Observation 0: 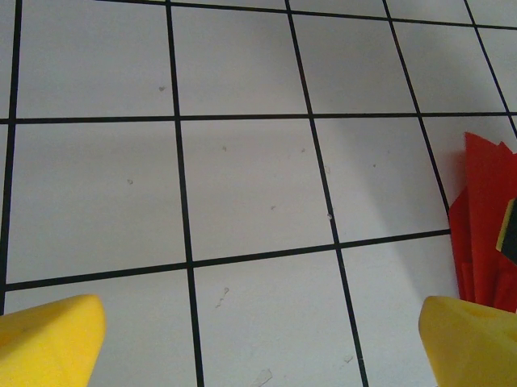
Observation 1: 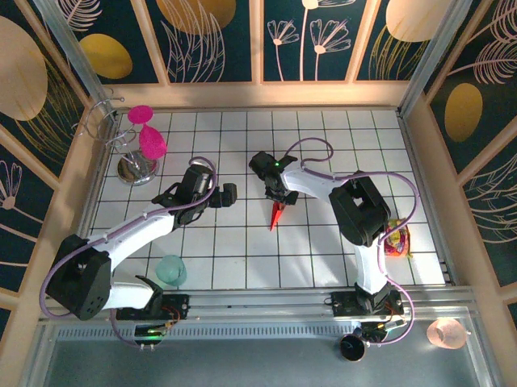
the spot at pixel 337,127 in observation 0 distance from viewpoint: 248 millimetres
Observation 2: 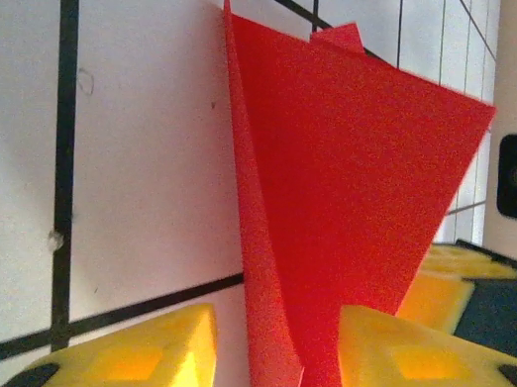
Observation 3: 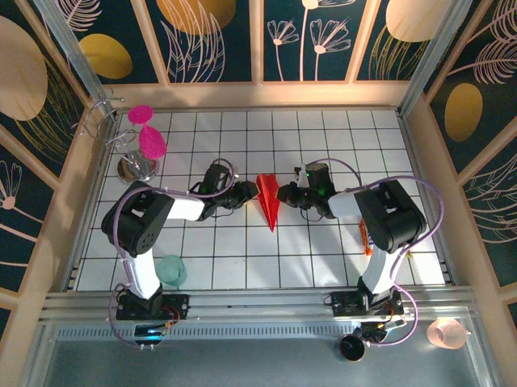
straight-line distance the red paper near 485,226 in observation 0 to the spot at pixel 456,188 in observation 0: 35 millimetres
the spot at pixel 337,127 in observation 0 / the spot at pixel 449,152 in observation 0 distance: 102 millimetres
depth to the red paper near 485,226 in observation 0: 241 millimetres
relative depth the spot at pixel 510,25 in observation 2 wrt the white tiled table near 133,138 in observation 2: 473 millimetres
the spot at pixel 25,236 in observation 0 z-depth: 179 millimetres
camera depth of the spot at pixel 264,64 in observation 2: 119 millimetres
